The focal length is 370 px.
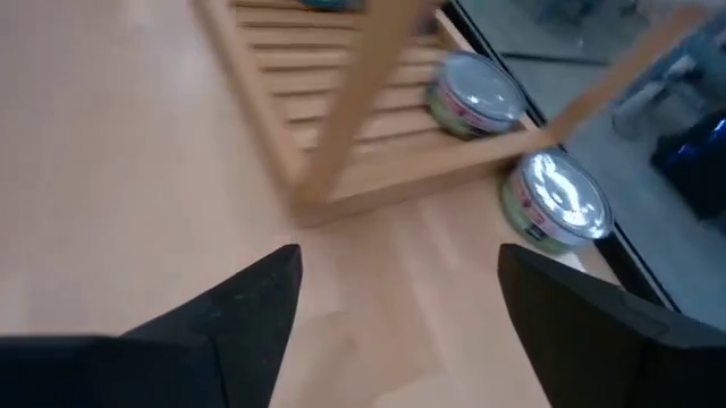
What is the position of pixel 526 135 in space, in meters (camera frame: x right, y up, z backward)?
(0.147, 0.062, -0.330)

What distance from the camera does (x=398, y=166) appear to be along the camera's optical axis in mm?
251

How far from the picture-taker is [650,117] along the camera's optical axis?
250.6cm

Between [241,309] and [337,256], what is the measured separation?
160 mm

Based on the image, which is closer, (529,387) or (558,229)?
(529,387)

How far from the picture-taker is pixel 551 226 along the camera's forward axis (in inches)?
10.79

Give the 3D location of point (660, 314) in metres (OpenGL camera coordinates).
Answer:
(0.053, -0.020, -0.065)

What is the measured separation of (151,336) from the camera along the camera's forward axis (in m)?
0.057

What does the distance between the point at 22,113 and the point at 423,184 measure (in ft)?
0.799

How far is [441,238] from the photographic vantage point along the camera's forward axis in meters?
0.263

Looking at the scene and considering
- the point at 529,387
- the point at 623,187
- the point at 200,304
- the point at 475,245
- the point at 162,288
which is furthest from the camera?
the point at 623,187

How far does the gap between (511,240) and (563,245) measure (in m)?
0.040

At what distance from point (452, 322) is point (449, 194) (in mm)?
102

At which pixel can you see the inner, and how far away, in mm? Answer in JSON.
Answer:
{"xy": [477, 96], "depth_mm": 312}

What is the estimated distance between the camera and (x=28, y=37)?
0.756ft

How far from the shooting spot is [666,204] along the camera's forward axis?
1.996m

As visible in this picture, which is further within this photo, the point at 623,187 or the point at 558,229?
the point at 623,187

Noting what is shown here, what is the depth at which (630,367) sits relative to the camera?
61 millimetres
